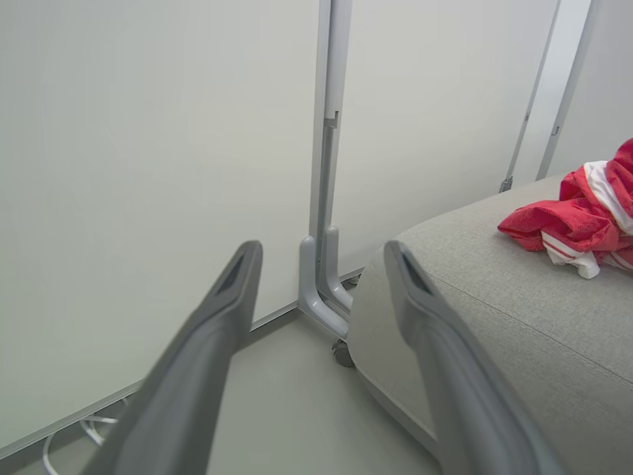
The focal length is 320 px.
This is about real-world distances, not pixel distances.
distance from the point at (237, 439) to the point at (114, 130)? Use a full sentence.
The estimated distance from the point at (114, 130) to the point at (237, 439) is 520 millimetres.
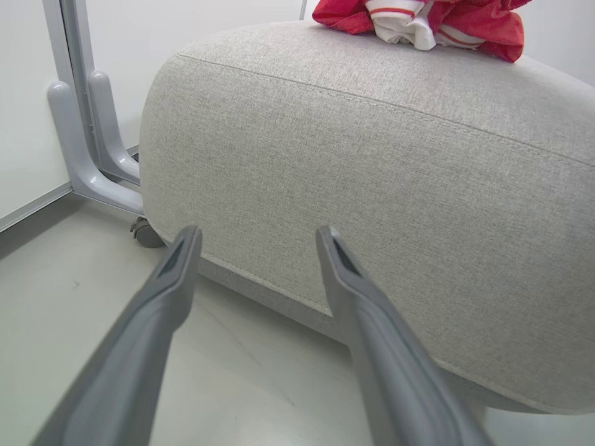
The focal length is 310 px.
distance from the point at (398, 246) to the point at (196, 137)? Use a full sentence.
The estimated distance from the point at (196, 137) to the point at (398, 246) is 210 millimetres.
